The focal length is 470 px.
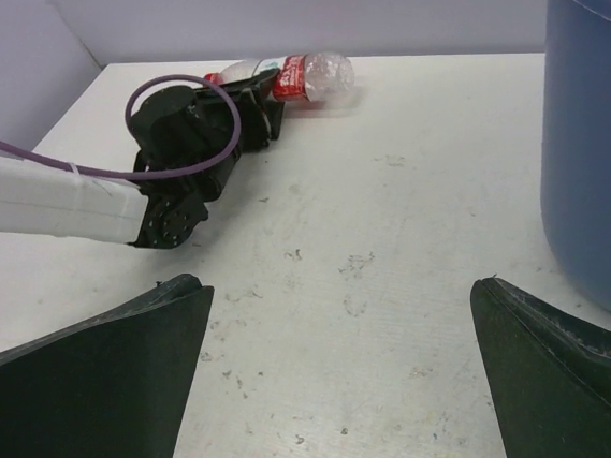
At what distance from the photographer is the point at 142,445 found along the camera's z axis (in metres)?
0.107

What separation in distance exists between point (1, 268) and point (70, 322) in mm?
162

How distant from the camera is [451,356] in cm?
38.0

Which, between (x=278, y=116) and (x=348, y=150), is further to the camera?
(x=278, y=116)

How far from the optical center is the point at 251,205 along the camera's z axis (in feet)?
1.830

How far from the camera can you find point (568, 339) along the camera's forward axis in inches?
3.42

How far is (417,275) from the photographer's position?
43.6 centimetres

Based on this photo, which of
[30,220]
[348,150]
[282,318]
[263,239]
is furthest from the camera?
[348,150]

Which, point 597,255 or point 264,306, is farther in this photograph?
point 264,306

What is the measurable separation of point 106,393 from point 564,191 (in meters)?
0.303

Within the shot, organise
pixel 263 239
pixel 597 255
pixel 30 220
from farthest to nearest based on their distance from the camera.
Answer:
pixel 263 239 → pixel 30 220 → pixel 597 255

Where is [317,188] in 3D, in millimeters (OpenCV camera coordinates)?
(15, -47, 543)

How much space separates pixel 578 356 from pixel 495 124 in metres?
0.497

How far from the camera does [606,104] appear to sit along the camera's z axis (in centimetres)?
21.6

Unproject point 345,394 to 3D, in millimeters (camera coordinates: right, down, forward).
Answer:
(34, 138, 389)

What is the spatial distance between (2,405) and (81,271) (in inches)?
21.89

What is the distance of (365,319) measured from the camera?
1.392 ft

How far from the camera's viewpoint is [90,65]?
2.956ft

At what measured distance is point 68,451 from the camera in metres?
0.080

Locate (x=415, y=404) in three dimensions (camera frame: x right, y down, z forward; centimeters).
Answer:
(8.8, 14.1, 36.5)

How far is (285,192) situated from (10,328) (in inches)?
13.55

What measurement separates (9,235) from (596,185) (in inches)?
27.32
